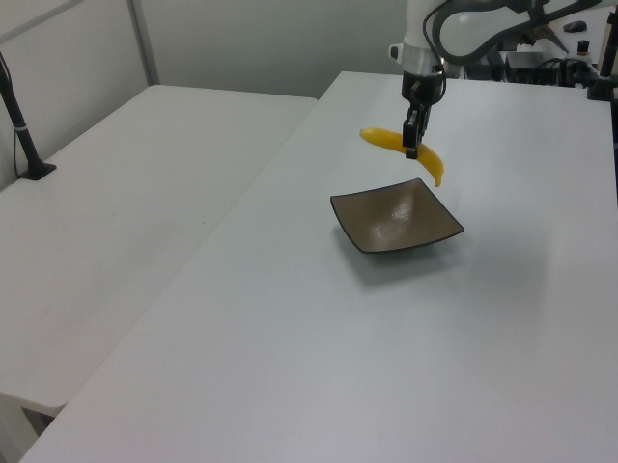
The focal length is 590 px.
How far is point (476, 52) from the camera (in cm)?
93.3
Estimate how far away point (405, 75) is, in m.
1.110
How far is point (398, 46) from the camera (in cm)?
111.9
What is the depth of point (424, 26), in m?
1.029
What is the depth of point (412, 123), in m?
1.107
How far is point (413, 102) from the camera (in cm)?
111.4
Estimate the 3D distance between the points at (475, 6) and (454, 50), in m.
0.071
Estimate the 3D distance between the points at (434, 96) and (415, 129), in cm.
6.9
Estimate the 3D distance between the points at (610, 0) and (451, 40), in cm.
22.9
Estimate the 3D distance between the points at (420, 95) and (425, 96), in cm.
0.9
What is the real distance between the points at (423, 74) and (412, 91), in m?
0.036
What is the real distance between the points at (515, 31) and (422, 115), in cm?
26.8
